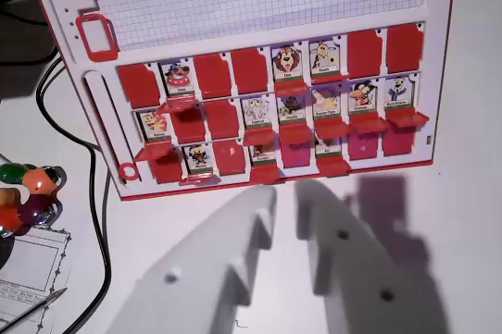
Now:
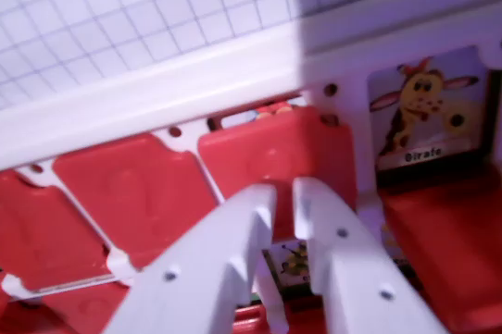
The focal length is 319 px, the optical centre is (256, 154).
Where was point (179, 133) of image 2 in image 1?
[262, 50]
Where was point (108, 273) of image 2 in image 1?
[228, 95]
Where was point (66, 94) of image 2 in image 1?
[240, 35]
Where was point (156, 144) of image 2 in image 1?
[257, 51]
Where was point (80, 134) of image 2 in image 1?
[240, 45]
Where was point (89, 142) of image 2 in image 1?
[242, 47]
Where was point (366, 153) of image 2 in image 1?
[308, 63]
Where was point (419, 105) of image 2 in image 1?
[322, 53]
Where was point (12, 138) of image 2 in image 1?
[223, 44]
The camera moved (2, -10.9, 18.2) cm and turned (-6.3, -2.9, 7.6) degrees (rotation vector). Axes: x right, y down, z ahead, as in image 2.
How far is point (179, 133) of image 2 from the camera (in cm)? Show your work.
In image 1: (262, 50)
Lens distortion: small
Corrected for the turn = (262, 50) rotated by (6.3, 2.9, -7.6) degrees = (262, 9)
Shift in y = 9 − 133 = -124 px
Pixels from centre = 9 − 154 = -145 px
Depth = (focal length × move down − pixels from centre × move ahead) ÷ shift = (319 × (-10.9) − (-145) × 18.2) ÷ (-124) = (-3477.1 − (-2639)) ÷ (-124) = -838.1 ÷ (-124) = 6.8 cm
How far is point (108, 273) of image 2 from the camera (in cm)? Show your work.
In image 1: (228, 95)
Lens distortion: small
Corrected for the turn = (228, 95) rotated by (6.3, 2.9, -7.6) degrees = (234, 62)
Shift in y = 62 − 273 = -211 px
Pixels from centre = 62 − 154 = -92 px
Depth = (focal length × move down − pixels from centre × move ahead) ÷ shift = (319 × (-10.9) − (-92) × 18.2) ÷ (-211) = (-3477.1 − (-1674.4)) ÷ (-211) = -1802.7 ÷ (-211) = 8.5 cm
